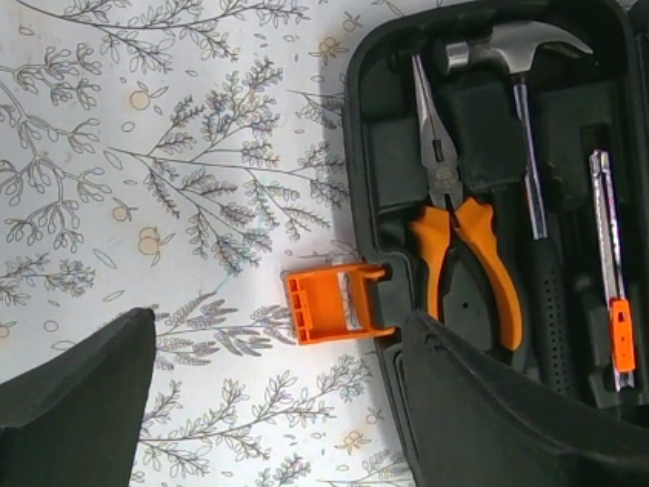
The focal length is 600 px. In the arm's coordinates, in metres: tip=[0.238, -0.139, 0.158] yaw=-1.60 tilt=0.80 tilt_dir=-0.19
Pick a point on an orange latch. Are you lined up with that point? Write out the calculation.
Orange latch: at (326, 297)
Spot straight below the gripper: (235, 257)
Error right in the image ≈ 0.044 m
Error up in the image ≈ -0.020 m
Image right, in the arm's axes = (cos(yaw), sin(yaw)) = (cos(-1.60), sin(-1.60)) = (-0.029, -1.000)
Image up, in the arm's axes = (-sin(yaw), cos(yaw)) = (1.000, -0.029)
Move = error right × image right + error up × image up = 0.044 × (-0.029, -1.000) + (-0.020) × (1.000, -0.029) = (-0.021, -0.043) m
Target = tip + move = (0.238, -0.139) + (-0.021, -0.043) = (0.217, -0.182) m
Distance to move = √((-0.021)² + (-0.043)²) = 0.048 m
Lined up (within 0.02 m)? 0.048 ≥ 0.02, so no
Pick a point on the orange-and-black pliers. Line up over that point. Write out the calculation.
Orange-and-black pliers: at (452, 215)
Spot straight below the gripper: (235, 257)
Error right in the image ≈ 0.102 m
Error up in the image ≈ 0.021 m
Image right, in the arm's axes = (cos(yaw), sin(yaw)) = (cos(-1.60), sin(-1.60)) = (-0.029, -1.000)
Image up, in the arm's axes = (-sin(yaw), cos(yaw)) = (1.000, -0.029)
Move = error right × image right + error up × image up = 0.102 × (-0.029, -1.000) + 0.021 × (1.000, -0.029) = (0.018, -0.103) m
Target = tip + move = (0.238, -0.139) + (0.018, -0.103) = (0.256, -0.242) m
Distance to move = √(0.018² + (-0.103)²) = 0.105 m
Lined up before the move (within 0.02 m)? 0.105 ≥ 0.02, so no
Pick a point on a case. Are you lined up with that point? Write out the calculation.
Case: at (611, 100)
Spot straight below the gripper: (235, 257)
Error right in the image ≈ 0.179 m
Error up in the image ≈ 0.076 m
Image right, in the arm's axes = (cos(yaw), sin(yaw)) = (cos(-1.60), sin(-1.60)) = (-0.029, -1.000)
Image up, in the arm's axes = (-sin(yaw), cos(yaw)) = (1.000, -0.029)
Move = error right × image right + error up × image up = 0.179 × (-0.029, -1.000) + 0.076 × (1.000, -0.029) = (0.071, -0.181) m
Target = tip + move = (0.238, -0.139) + (0.071, -0.181) = (0.309, -0.320) m
Distance to move = √(0.071² + (-0.181)²) = 0.194 m
Lined up (within 0.02 m)? 0.194 ≥ 0.02, so no
